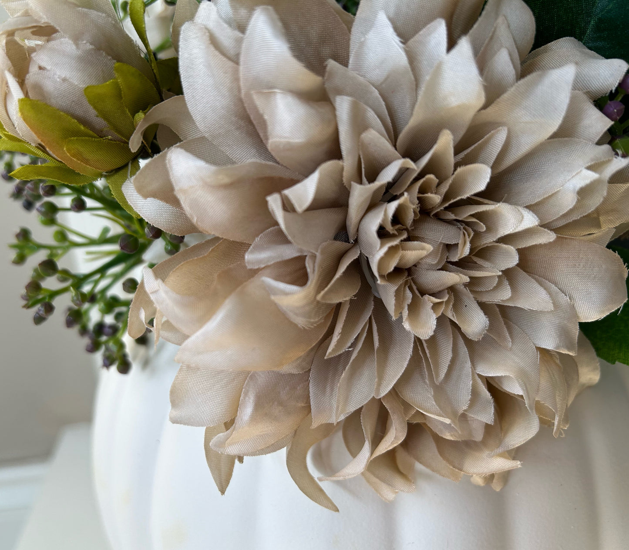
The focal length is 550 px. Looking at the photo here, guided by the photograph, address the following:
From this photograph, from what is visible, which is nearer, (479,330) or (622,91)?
(479,330)

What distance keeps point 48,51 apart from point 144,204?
0.07 meters

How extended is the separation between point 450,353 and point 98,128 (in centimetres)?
17

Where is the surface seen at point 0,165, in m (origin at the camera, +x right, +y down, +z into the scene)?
(-0.31, -0.11, 0.55)

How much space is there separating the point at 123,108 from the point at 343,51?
9 cm

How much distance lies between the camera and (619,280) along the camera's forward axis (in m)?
0.22

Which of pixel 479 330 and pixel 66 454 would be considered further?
pixel 66 454

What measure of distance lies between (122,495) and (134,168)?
8.4 inches

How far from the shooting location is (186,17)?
23cm

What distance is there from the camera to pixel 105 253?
1.17ft

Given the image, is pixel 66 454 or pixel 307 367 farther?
pixel 66 454

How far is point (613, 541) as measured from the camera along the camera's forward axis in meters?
0.29

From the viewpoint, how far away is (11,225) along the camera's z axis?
0.61m

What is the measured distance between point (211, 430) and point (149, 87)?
0.15 m

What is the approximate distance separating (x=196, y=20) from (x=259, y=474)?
227mm

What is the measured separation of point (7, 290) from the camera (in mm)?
631

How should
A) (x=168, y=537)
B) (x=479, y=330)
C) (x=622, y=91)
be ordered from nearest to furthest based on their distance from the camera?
(x=479, y=330)
(x=622, y=91)
(x=168, y=537)

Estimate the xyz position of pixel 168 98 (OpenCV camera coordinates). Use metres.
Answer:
(-0.07, -0.08, 0.25)

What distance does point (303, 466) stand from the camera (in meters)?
0.26

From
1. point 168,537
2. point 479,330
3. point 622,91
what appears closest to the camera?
point 479,330

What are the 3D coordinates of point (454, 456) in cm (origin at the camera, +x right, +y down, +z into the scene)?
(7, 8, 26)

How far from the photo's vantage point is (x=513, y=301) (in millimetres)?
210

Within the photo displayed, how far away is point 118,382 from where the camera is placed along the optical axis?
385mm
